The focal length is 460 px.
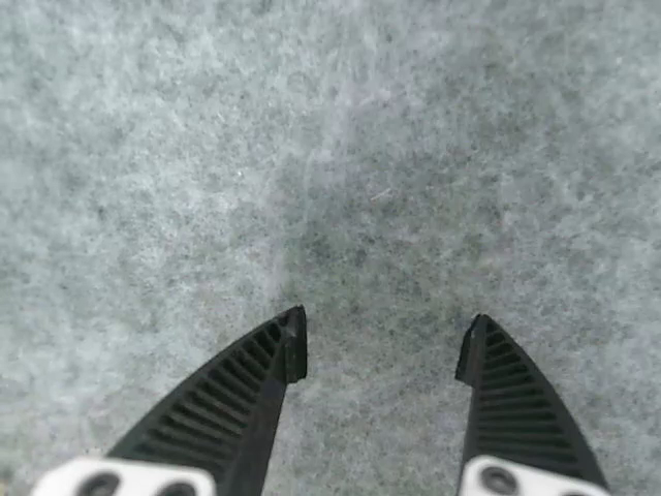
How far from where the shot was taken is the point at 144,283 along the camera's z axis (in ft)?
0.422

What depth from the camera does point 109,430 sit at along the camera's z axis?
0.439 feet

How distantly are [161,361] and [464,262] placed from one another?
88 millimetres

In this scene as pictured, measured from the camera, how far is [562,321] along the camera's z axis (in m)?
0.125

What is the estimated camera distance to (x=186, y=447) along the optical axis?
0.083m

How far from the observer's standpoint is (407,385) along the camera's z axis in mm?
129

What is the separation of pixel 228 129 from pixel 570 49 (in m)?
0.089

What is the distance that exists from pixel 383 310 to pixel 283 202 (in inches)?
1.57

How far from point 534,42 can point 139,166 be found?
106 mm

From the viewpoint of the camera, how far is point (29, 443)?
5.33 inches

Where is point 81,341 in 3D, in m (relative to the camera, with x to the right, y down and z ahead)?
(-0.073, 0.026, 0.131)

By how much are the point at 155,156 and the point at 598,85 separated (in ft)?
0.379

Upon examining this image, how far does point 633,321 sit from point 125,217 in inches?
5.48

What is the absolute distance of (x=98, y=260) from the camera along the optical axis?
0.422ft

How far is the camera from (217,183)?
125mm

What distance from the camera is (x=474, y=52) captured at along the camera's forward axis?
11.7 cm

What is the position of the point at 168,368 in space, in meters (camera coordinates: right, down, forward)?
(-0.049, 0.034, 0.131)

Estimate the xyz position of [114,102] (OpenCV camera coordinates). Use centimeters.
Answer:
(-6.0, -3.8, 12.4)
